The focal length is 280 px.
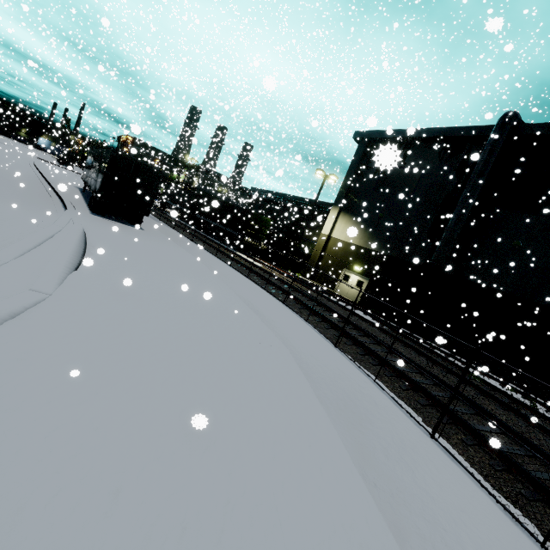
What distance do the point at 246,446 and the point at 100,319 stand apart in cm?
334

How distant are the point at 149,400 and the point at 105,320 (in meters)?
2.12

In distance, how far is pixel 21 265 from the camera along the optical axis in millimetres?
5652

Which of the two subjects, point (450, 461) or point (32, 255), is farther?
point (32, 255)

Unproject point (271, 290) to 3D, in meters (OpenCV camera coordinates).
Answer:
(-0.16, 0.83, 14.29)

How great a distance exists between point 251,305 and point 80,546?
8531 millimetres

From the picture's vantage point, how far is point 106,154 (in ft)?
52.4

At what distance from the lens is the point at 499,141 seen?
18.2 metres

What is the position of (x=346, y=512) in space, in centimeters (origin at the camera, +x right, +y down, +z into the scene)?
(78, 257, 298)

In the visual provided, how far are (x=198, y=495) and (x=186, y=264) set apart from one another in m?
10.3

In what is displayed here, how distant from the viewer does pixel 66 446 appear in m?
2.47

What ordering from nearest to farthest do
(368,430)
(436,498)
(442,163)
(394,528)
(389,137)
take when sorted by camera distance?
(394,528) < (436,498) < (368,430) < (442,163) < (389,137)

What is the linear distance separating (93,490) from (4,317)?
9.80 ft

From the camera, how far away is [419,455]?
4.98 meters

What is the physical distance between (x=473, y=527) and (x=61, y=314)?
681 centimetres

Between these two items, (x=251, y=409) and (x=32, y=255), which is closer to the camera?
(x=251, y=409)

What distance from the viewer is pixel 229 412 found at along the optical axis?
377cm

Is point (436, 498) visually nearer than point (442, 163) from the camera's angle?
Yes

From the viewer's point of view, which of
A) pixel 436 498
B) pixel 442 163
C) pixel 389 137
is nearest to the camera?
pixel 436 498

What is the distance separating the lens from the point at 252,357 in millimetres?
5715

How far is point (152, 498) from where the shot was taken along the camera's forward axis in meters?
2.34

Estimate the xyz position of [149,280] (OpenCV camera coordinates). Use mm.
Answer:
(-3591, 160, 7898)

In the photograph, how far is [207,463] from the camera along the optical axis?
2.88 m
